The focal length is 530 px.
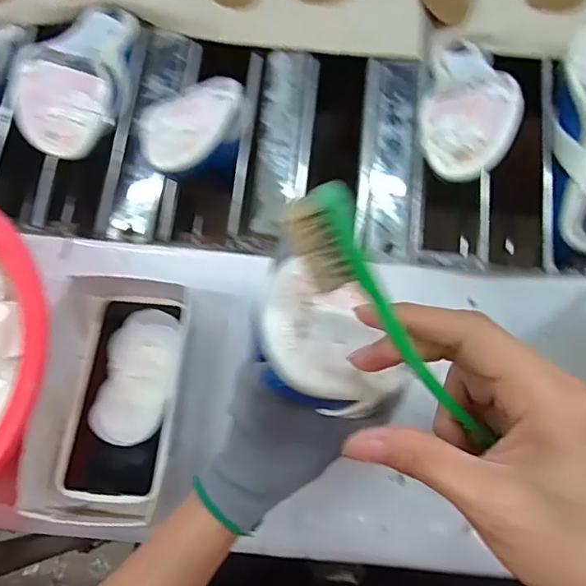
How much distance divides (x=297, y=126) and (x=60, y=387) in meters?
0.354

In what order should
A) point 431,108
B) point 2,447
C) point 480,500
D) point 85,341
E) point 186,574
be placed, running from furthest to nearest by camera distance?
1. point 431,108
2. point 85,341
3. point 2,447
4. point 186,574
5. point 480,500

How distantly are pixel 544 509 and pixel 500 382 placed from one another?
46mm

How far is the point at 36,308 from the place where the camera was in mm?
381

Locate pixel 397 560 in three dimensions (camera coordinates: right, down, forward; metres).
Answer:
(0.082, 0.211, 0.406)

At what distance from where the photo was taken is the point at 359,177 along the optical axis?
575mm

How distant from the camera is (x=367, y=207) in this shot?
0.559m

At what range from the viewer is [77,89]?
0.532 metres

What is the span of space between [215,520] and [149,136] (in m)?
0.341

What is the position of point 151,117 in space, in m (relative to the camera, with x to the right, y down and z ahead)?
(-0.131, -0.162, 0.514)

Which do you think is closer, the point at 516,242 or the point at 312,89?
the point at 312,89

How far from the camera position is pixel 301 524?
1.364 ft

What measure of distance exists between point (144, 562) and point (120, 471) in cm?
10.7

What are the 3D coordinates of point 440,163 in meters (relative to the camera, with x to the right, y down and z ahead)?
(0.136, -0.118, 0.496)

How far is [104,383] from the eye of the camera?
0.433 m

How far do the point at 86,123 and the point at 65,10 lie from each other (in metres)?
0.195

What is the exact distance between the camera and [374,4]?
2.081 feet

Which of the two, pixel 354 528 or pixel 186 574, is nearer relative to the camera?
pixel 186 574

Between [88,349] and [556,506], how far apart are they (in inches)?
14.88

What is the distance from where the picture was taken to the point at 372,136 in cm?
58.8

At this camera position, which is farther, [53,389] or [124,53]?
[124,53]

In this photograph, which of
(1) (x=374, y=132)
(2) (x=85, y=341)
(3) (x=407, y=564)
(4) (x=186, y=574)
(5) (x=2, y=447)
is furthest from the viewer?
(1) (x=374, y=132)

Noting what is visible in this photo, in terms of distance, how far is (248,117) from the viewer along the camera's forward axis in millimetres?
597
